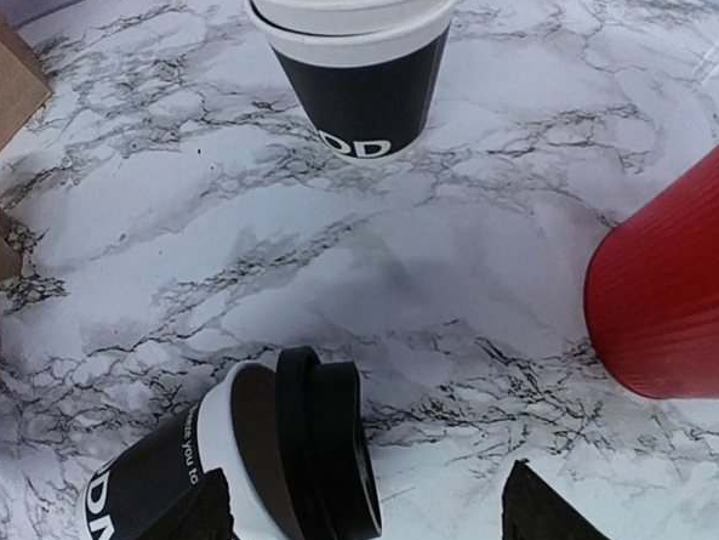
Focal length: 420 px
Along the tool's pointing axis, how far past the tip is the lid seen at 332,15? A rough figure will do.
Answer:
Something like 8 centimeters.
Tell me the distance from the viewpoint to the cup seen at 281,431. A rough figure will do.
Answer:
The cup seen at 281,431 sits about 13 centimeters away.
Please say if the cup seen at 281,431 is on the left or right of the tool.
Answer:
From what I can see, left.
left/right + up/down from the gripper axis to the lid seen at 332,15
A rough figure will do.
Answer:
You'd move 1 centimeter left and 11 centimeters up.
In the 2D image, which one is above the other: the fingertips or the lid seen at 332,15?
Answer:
The lid seen at 332,15 appears above the fingertips in the 2D image.
